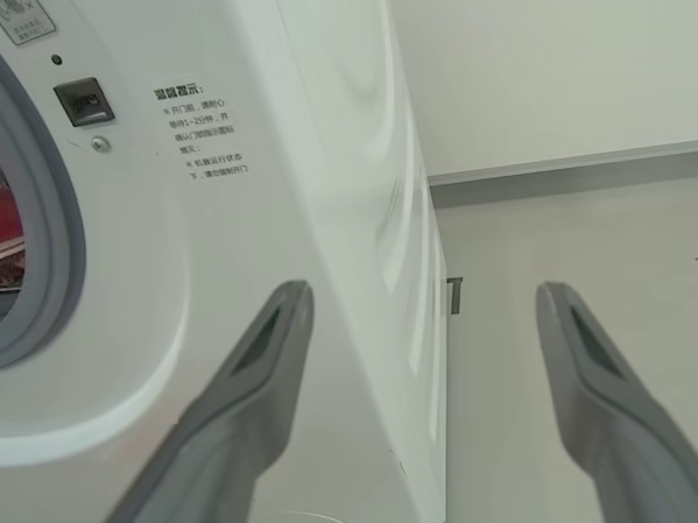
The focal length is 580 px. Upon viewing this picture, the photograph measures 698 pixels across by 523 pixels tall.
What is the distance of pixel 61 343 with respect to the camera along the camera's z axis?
369 millimetres

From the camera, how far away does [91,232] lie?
1.036 ft

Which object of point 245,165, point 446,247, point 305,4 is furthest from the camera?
point 446,247

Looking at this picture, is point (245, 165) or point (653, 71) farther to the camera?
point (653, 71)

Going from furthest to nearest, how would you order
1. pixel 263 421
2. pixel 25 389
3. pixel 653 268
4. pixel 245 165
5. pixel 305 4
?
1. pixel 653 268
2. pixel 25 389
3. pixel 305 4
4. pixel 245 165
5. pixel 263 421

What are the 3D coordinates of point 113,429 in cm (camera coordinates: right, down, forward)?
(-15.8, 11.2, 38.7)

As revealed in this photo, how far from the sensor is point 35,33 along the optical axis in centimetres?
25.8

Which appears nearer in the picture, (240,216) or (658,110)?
(240,216)

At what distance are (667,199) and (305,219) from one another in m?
0.76

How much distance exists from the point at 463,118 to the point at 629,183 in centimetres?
29.9

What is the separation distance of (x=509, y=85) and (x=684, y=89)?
0.821 ft

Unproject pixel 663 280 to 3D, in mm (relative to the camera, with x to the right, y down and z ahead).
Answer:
(402, 22, 704)

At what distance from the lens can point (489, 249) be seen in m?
0.86

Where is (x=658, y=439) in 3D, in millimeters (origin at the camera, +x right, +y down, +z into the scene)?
(40, 23, 70)

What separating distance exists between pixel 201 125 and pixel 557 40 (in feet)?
2.24

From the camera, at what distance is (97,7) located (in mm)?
232

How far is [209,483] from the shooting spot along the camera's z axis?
6.9 centimetres

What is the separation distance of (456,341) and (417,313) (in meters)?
0.21

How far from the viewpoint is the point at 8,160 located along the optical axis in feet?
0.95

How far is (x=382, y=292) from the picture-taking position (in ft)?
1.29

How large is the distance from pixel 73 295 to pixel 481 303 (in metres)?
0.54

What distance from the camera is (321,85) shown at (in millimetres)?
320

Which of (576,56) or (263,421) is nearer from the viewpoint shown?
(263,421)
